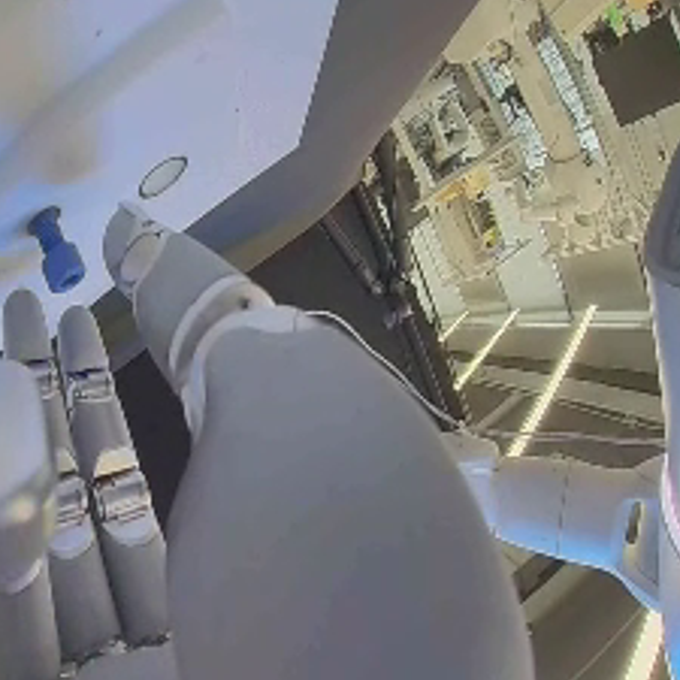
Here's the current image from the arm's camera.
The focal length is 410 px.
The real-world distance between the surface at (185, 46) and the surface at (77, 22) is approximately 4.2 cm.
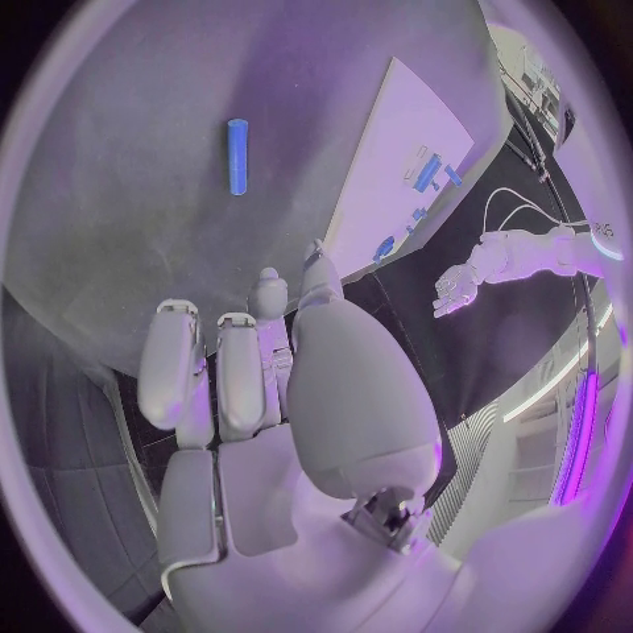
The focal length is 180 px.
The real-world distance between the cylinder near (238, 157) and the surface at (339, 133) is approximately 10.8 cm.
